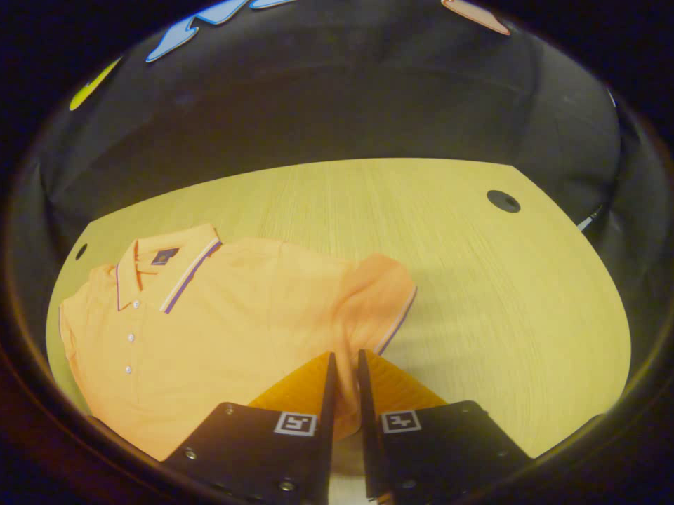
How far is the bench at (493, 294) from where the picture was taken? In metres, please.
0.152
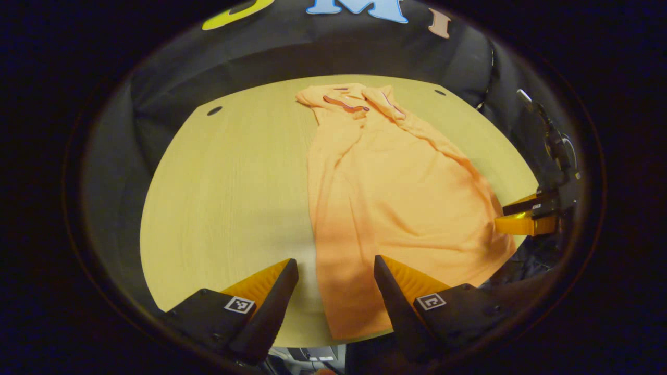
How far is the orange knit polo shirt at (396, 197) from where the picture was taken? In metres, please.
0.216
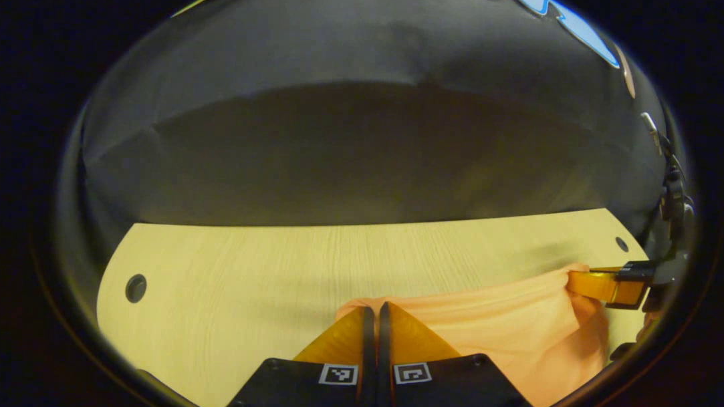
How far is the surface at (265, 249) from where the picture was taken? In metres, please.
0.261
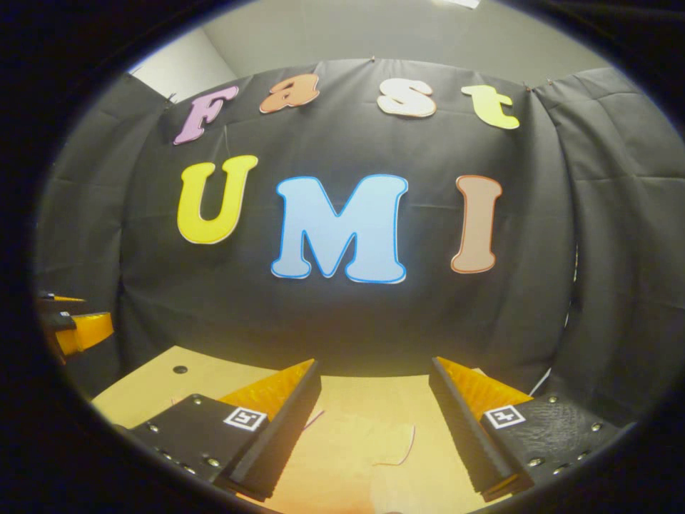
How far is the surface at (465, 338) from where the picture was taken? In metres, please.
0.577
